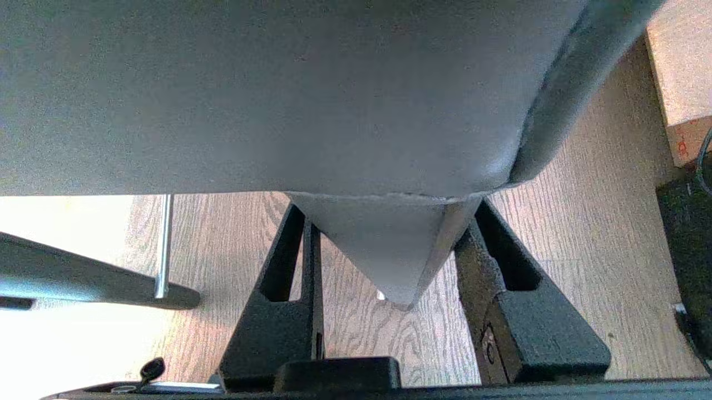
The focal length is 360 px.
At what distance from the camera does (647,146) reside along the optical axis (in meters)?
0.584

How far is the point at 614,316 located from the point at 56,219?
3.221 ft

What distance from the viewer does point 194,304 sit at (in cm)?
59.0

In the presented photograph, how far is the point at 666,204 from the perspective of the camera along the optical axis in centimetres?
54.7

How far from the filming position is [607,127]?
60.3cm

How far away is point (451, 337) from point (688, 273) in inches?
13.49

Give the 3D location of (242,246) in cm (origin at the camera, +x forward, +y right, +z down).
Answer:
(62.1, -19.9, 7.9)

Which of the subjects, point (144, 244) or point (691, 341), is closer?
point (691, 341)

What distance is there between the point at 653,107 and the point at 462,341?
0.515m

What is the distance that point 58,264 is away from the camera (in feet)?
1.073

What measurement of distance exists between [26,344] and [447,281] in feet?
2.418

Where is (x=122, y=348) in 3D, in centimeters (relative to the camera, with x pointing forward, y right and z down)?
(59.4, -39.5, 24.7)

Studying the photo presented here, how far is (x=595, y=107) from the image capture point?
2.014 ft

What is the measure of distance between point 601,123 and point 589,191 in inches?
5.15

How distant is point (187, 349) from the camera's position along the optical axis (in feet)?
1.888

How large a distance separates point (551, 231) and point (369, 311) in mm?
314

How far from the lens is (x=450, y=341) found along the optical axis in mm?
528

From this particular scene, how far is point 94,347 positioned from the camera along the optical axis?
0.604 m

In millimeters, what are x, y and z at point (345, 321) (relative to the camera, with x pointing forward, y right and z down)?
(558, -18, 188)
